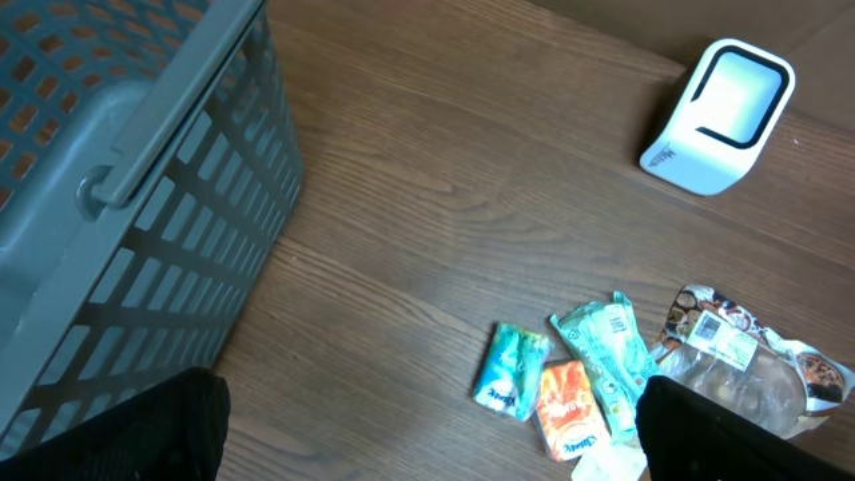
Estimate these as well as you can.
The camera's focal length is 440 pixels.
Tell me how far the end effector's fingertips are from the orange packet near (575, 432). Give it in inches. The gap between the jaw tips and the orange packet near (575, 432) is about 13.0 inches.
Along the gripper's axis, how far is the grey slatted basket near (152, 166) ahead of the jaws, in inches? The approach depth from the fingertips to the grey slatted basket near (152, 166) is about 3.4 inches.
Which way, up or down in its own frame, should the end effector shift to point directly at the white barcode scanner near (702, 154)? For pointing at the white barcode scanner near (702, 154), the required vertical shift in gripper coordinates is down.
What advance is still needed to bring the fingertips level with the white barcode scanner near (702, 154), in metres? The forward distance from the fingertips along the gripper's pointing direction to the white barcode scanner near (702, 154) is 0.337 metres.
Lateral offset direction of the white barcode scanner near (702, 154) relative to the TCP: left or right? The white barcode scanner near (702, 154) lies to the gripper's right.
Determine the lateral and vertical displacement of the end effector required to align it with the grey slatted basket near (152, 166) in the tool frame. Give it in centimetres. Aligning the claw with the grey slatted basket near (152, 166) in the gripper frame takes 10.3 centimetres to the left and 2.7 centimetres up.
